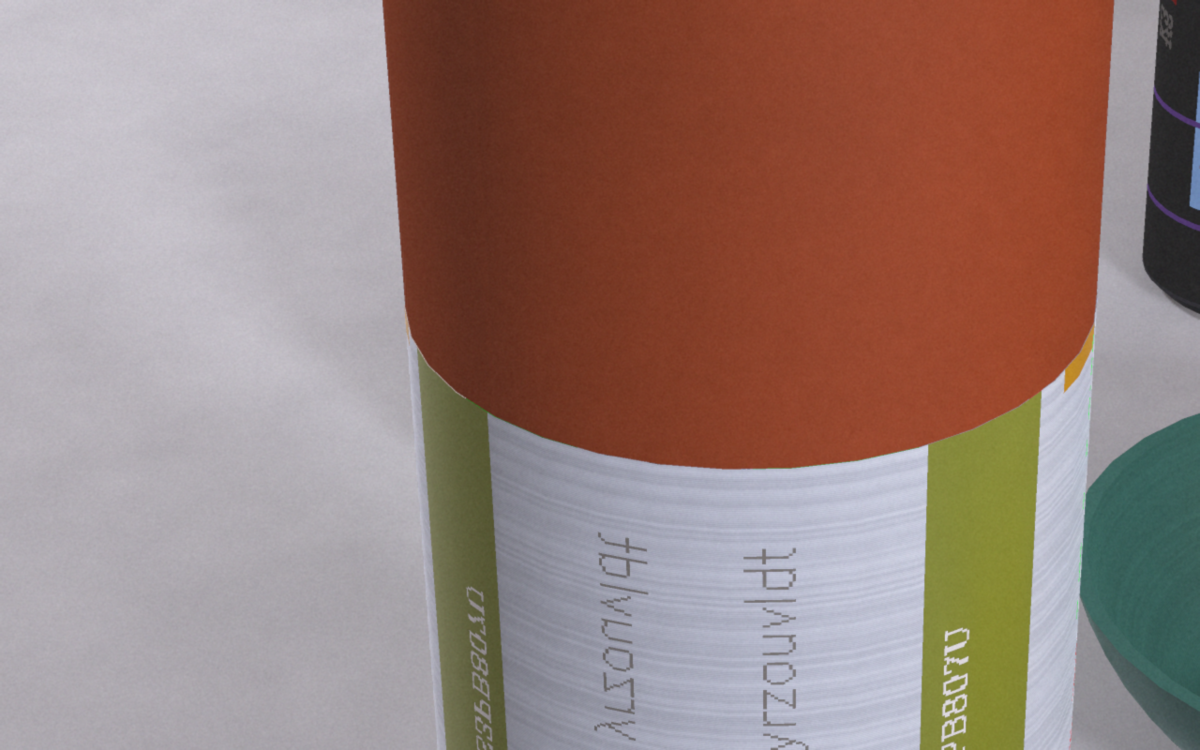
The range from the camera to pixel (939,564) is 35.7 centimetres.
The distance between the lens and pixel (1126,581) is 55.1 centimetres.
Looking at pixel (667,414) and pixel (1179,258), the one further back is pixel (1179,258).
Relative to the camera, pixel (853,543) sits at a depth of 35.1 centimetres.
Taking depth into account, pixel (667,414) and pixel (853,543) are 2.8 centimetres apart.
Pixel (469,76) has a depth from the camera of 33.4 centimetres.
